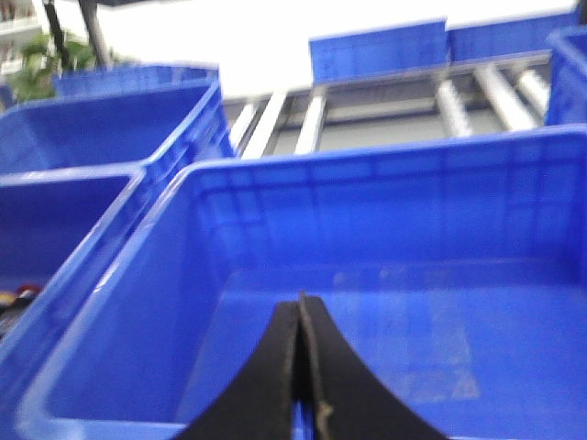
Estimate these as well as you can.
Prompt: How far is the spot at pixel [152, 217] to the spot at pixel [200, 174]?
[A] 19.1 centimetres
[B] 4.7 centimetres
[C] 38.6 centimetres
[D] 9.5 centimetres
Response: D

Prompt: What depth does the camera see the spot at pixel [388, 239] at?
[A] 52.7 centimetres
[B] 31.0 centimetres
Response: A

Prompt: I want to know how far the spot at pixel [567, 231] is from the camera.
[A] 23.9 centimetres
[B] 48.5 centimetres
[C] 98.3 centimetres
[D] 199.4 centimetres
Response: B

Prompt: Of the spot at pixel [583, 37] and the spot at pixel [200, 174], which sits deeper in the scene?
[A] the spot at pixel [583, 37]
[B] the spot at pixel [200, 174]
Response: A

